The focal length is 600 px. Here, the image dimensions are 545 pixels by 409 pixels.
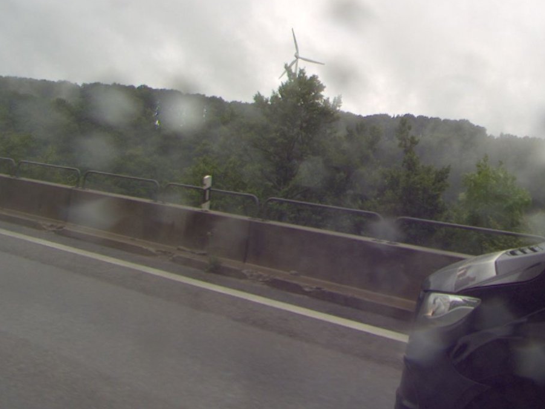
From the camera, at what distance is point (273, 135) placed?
19.8m

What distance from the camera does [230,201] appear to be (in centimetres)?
1916

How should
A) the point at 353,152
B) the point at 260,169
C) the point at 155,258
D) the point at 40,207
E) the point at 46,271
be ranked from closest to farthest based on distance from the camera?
the point at 46,271 < the point at 155,258 < the point at 40,207 < the point at 353,152 < the point at 260,169

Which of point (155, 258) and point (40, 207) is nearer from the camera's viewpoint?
point (155, 258)

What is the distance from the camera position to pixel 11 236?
11195mm

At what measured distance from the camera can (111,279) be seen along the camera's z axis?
8238 millimetres

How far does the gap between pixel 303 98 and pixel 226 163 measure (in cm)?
351

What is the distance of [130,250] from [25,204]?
15.1 ft

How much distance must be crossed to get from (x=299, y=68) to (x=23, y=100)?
906cm

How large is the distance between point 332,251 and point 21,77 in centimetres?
1359

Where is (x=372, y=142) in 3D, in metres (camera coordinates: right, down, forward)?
(3.51, -2.10, 20.56)

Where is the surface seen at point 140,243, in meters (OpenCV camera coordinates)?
(-2.30, 0.67, 11.16)

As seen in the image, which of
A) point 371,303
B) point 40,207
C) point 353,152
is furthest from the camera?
point 353,152

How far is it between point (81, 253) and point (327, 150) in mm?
10243

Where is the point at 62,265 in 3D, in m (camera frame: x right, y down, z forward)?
(-2.94, 0.83, 9.09)

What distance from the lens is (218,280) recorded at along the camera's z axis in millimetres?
9258

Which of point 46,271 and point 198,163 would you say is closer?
point 46,271

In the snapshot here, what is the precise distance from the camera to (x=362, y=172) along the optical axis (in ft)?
62.2

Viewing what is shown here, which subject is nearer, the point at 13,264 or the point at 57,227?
the point at 13,264

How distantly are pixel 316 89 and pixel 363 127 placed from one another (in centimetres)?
221

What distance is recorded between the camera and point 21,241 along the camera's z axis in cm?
1080

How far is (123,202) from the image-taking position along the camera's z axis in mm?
12250

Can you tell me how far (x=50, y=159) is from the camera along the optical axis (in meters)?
29.6
